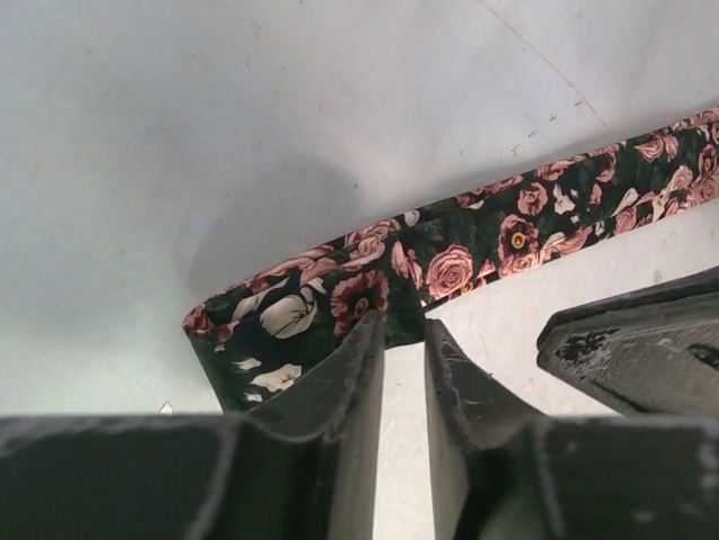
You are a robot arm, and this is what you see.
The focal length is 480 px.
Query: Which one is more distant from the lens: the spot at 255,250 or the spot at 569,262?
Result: The spot at 569,262
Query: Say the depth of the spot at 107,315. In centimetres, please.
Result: 14.1 cm
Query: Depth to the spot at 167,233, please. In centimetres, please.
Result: 14.5 cm
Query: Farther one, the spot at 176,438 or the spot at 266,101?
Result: The spot at 266,101
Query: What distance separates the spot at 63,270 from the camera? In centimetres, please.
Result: 13.4 cm
